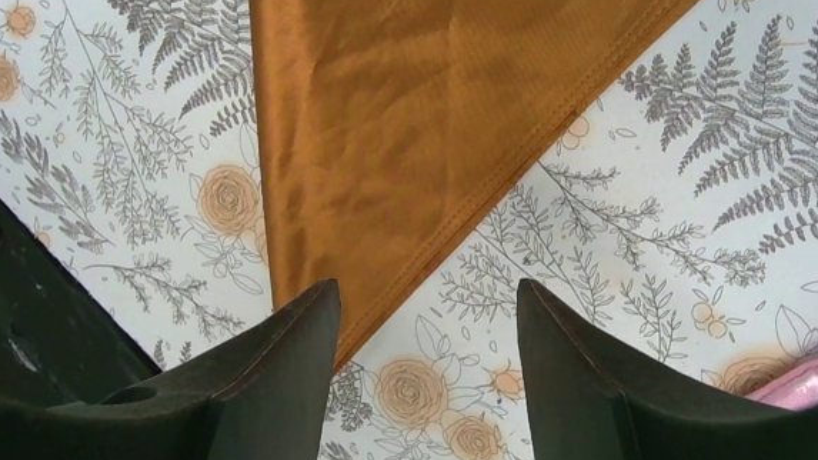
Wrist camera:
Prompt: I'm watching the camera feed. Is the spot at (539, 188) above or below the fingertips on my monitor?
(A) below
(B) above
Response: (B) above

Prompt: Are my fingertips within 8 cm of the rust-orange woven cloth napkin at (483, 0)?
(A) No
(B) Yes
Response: (A) No

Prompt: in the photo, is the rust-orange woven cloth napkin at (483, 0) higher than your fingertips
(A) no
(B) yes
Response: (B) yes

